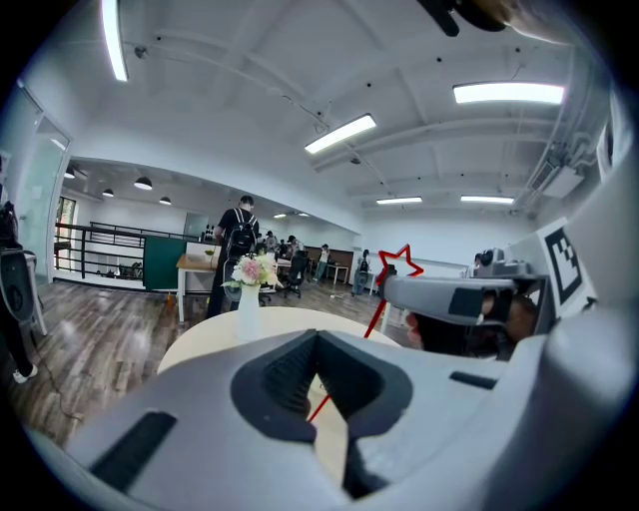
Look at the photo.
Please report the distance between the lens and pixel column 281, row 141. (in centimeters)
approx. 291 cm
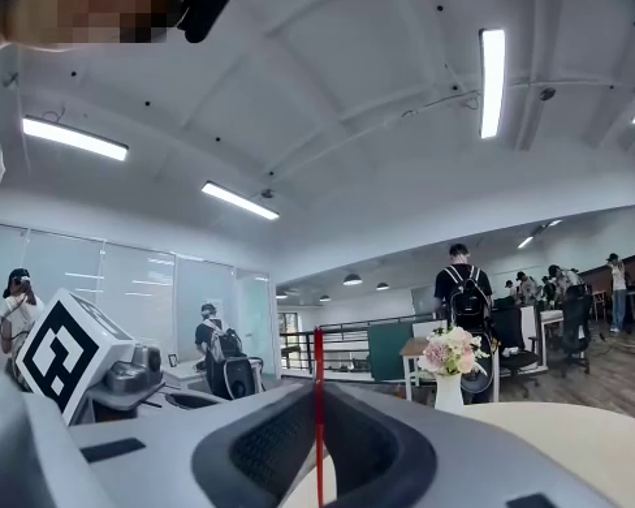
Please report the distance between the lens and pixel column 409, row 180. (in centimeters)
approx. 309 cm
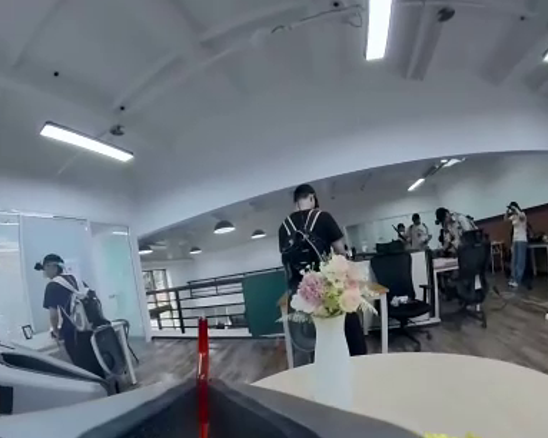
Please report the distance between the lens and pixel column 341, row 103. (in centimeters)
approx. 312 cm
